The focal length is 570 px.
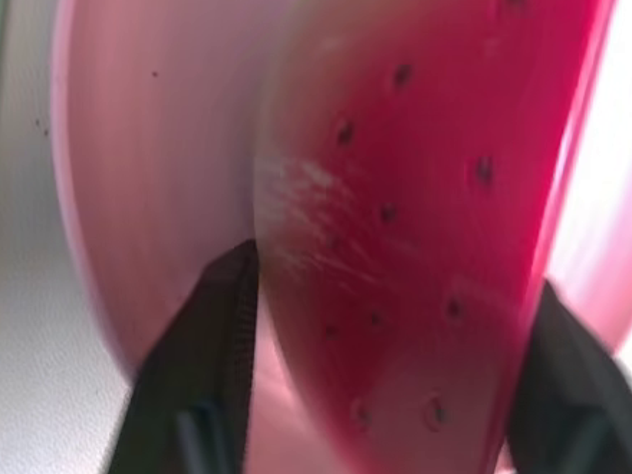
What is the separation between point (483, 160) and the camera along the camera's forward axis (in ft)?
0.266

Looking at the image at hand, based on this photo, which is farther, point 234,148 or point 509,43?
point 234,148

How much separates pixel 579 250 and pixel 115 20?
0.531 ft

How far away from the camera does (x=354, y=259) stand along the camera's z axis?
99 mm

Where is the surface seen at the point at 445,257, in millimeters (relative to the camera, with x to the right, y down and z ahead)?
(20, 3, 88)

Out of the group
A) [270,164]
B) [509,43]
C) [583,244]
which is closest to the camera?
[509,43]

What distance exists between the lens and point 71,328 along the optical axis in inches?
4.56

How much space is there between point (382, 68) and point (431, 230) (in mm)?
27

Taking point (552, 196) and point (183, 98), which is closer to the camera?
point (552, 196)

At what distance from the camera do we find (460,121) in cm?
8.2

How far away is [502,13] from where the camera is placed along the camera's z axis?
0.249 ft

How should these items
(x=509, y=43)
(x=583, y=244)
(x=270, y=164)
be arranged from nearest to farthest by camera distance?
(x=509, y=43)
(x=270, y=164)
(x=583, y=244)

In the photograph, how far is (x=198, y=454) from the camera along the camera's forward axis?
0.079m

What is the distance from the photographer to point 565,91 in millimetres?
73

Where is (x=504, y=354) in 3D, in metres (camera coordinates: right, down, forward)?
(0.029, 0.018, 0.087)

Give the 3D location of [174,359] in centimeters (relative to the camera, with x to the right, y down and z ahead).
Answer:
(-2.2, 1.9, 8.7)

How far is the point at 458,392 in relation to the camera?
93mm

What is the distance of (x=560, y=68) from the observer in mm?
73

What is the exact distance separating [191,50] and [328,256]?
5.4 cm

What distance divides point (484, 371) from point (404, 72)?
0.048 metres

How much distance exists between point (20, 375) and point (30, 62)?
0.061 metres

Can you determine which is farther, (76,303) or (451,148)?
(76,303)

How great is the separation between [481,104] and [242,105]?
6.4 cm
